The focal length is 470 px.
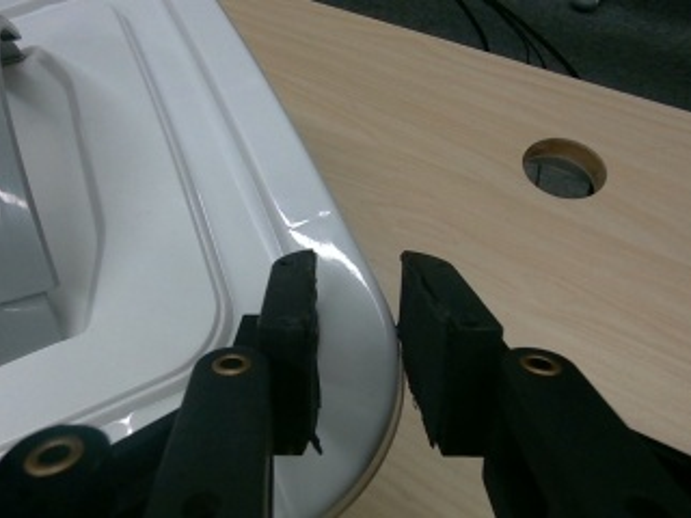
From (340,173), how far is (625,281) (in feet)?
0.569

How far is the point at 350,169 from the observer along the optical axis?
12.02 inches

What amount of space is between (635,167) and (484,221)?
0.349ft

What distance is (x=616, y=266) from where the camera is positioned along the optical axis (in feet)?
0.874

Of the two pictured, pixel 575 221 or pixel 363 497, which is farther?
pixel 575 221

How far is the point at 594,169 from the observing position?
0.309m

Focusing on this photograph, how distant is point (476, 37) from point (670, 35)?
1.721 feet

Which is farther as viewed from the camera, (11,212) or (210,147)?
(210,147)

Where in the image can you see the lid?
(130, 216)

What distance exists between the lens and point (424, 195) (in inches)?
11.55

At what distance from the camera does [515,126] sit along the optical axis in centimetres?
32.2

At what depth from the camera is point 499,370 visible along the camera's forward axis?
72 mm

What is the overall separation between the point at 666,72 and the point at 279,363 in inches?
61.45

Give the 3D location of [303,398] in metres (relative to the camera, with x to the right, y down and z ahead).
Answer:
(-0.007, 0.022, 0.076)

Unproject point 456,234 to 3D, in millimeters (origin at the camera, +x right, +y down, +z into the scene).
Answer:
(64, -15, 279)

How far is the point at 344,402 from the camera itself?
0.097 m

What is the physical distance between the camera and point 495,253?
0.892 ft
